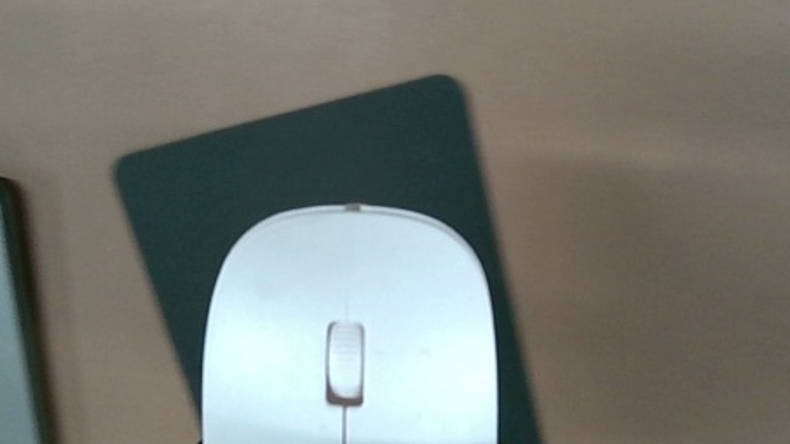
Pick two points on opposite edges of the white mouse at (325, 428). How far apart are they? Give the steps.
Real span ≈ 5.5 cm
Edges: (203, 428), (496, 428)
Apparent span = 496 - 203 = 293 px
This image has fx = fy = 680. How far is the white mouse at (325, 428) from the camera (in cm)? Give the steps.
Depth = focal length · real span / apparent span = 680 · 5.5 / 293 = 12.8 cm
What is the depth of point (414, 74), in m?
0.264
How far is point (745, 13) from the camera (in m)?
0.236
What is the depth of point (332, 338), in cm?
12.2
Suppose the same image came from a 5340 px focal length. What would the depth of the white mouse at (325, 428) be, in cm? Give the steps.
Depth = focal length · real span / apparent span = 5340 · 5.5 / 293 = 100.2 cm
